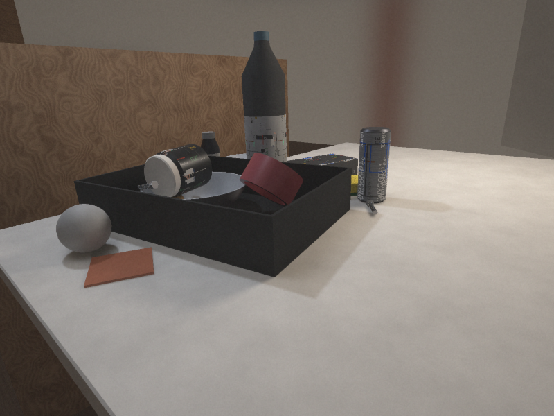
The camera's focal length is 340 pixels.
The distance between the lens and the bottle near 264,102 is 67 cm.
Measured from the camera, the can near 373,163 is 60 cm away.
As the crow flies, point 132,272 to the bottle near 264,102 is 41 cm.
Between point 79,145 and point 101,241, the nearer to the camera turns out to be point 101,241.
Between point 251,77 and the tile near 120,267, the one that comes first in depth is the tile near 120,267.
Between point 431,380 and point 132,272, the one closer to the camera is point 431,380.
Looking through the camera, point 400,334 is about 30 cm away.
